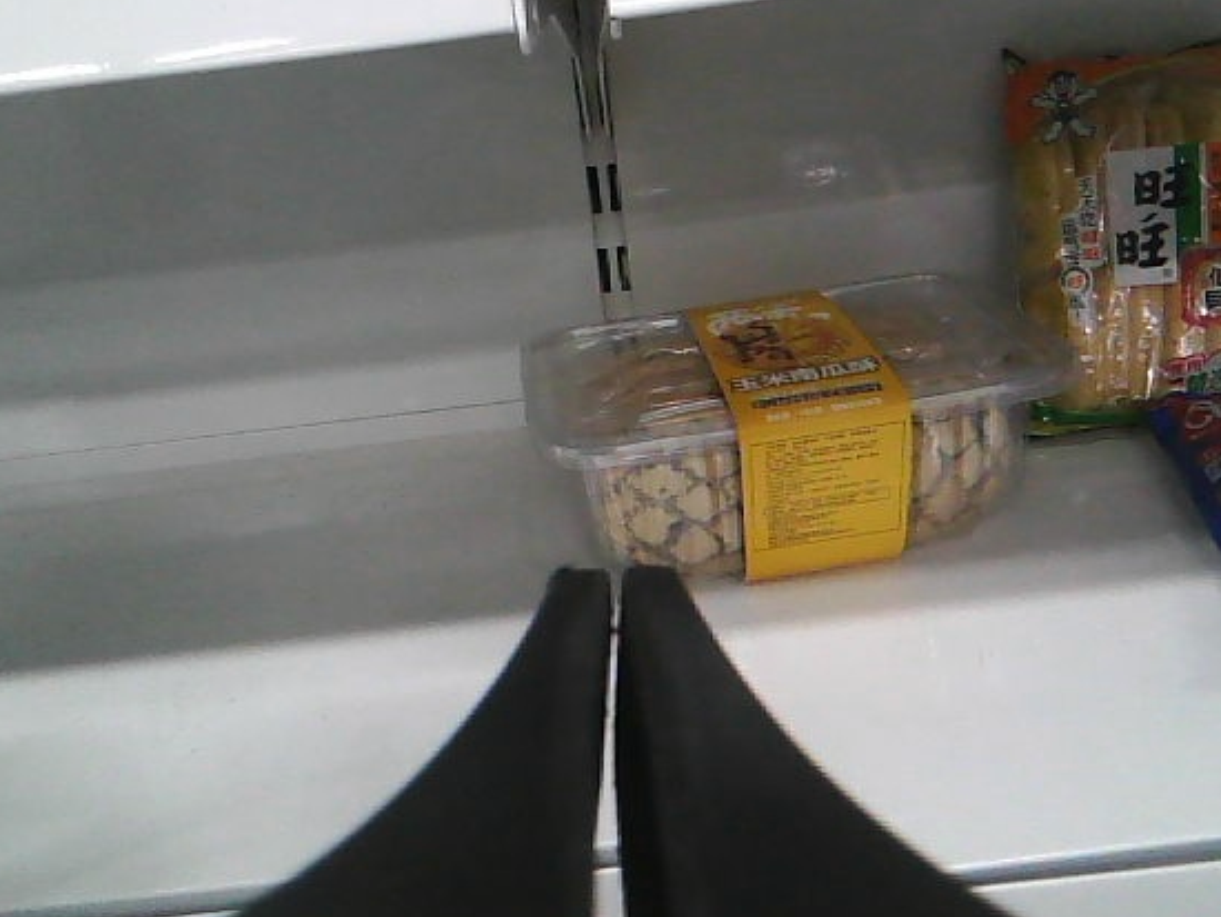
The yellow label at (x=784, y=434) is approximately 7.4 cm in width.
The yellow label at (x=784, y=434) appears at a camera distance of 45.5 cm.
